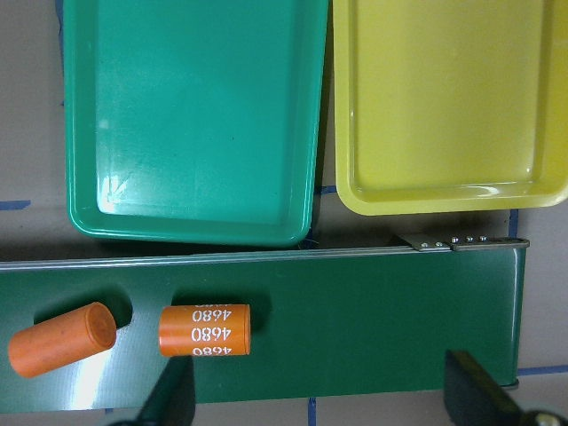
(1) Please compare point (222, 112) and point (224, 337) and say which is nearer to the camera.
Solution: point (224, 337)
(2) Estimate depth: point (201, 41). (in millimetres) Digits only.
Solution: 419
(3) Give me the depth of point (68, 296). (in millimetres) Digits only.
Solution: 397
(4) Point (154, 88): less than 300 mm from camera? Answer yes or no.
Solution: no
